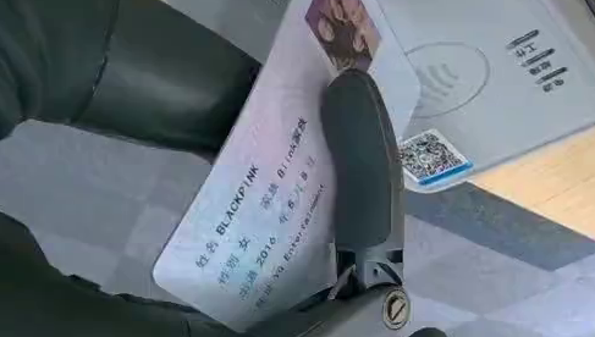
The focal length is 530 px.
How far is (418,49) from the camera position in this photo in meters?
0.14

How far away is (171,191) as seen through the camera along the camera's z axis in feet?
5.54

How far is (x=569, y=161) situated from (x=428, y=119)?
0.302 feet

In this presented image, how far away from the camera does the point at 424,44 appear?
0.14 meters

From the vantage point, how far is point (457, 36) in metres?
0.14

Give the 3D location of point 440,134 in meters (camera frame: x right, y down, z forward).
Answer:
(0.046, -0.011, 0.168)

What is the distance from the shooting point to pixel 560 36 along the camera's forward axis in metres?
0.13

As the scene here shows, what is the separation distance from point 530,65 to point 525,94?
0.01 m

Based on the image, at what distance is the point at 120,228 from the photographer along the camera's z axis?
1.91m

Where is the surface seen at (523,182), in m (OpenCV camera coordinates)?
(0.103, 0.006, 0.231)

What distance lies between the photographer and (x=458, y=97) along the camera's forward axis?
154 mm

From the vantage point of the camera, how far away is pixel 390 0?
0.13m

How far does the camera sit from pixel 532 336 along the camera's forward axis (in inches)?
99.83

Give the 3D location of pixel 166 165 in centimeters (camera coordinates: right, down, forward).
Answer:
(-37.4, -0.6, 159.2)
